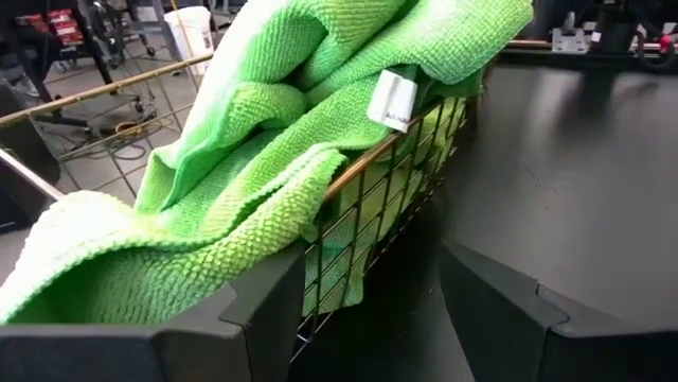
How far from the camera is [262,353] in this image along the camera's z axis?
6.5cm

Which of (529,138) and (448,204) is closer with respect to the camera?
(448,204)

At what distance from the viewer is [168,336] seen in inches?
1.44

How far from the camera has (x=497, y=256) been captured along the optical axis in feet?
0.802

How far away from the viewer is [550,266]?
0.763 ft

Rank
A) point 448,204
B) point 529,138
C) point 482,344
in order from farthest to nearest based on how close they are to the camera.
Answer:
point 529,138, point 448,204, point 482,344

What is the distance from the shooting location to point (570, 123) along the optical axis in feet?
1.297

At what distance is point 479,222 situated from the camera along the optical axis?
10.82 inches

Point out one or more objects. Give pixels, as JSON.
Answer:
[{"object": "basket wire", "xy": [360, 173]}]

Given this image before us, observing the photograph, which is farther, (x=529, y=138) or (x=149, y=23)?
(x=149, y=23)

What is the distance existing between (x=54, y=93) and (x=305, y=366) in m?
4.093

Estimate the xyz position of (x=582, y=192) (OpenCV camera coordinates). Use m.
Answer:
(0.207, -0.002, 0.293)

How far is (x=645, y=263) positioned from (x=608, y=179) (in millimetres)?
103

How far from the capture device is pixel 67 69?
3.567 metres

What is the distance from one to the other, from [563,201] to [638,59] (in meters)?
0.411

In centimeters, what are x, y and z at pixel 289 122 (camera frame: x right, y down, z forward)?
(-2.4, -3.2, 15.5)

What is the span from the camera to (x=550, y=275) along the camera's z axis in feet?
0.747

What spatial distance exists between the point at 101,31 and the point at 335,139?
371.8cm
